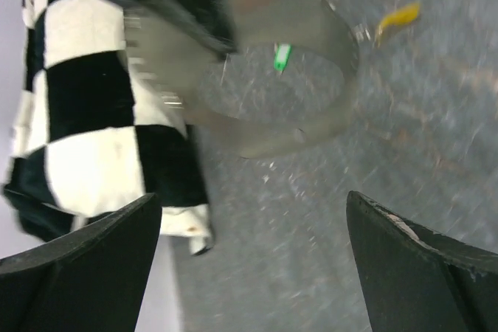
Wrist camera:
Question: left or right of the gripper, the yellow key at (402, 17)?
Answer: Right.

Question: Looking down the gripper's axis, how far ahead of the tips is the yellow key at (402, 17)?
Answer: 24.9 cm.

